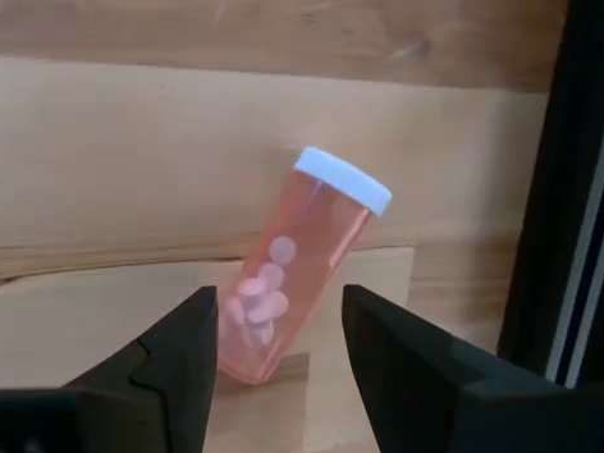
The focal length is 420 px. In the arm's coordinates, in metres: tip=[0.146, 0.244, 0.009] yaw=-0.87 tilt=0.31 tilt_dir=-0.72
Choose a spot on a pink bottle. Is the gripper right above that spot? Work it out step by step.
Pink bottle: pixel (293, 277)
Where the gripper would land: (270, 282)
Offset right in the image ≈ 0.006 m
Offset up in the image ≈ 0.001 m
Image right, in the arm's axes = (cos(yaw), sin(yaw)) = (cos(-0.87), sin(-0.87)) = (0.645, -0.764)
Image up, in the arm's axes = (-sin(yaw), cos(yaw)) = (0.764, 0.645)
Move = offset right * image right + offset up * image up = 0.006 * (0.645, -0.764) + 0.001 * (0.764, 0.645) = (0.005, -0.004) m
Target = tip + move = (0.146, 0.244) + (0.005, -0.004) = (0.151, 0.240) m
Distance to move = sqrt(0.005^2 + (-0.004)^2) = 0.006 m
Lined up (within 0.02 m)? 0.006 < 0.02, so yes
